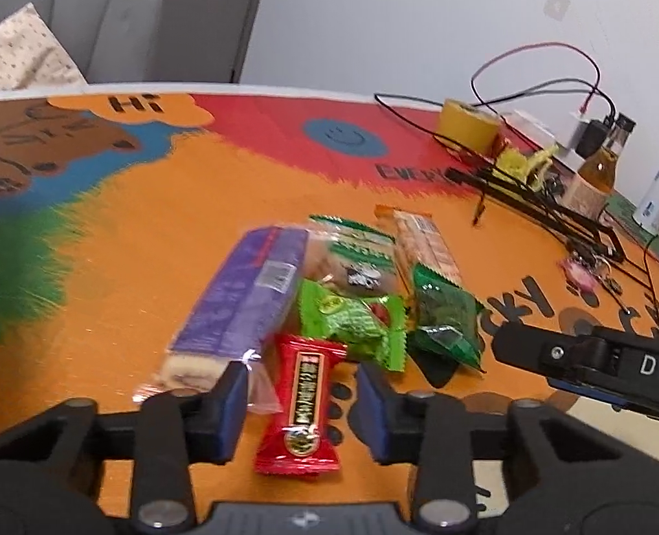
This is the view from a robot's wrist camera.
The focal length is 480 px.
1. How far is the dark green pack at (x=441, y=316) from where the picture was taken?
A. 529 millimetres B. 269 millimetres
B.
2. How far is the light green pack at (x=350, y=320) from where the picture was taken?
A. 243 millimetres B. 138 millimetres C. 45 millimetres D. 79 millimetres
A.
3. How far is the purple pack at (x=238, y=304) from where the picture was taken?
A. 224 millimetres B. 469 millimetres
A.
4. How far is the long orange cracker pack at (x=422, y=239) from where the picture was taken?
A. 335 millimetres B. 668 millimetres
A.
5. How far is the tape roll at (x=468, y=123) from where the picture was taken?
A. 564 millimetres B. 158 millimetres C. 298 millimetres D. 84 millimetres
A.
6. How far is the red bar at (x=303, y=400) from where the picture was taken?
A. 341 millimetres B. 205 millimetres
B.
